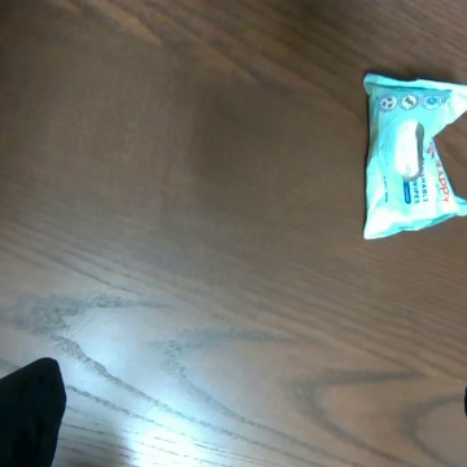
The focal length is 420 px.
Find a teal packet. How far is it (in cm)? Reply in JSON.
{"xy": [413, 201], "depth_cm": 33.5}
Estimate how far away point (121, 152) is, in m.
0.31
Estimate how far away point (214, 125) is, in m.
0.32
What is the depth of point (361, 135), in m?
0.34
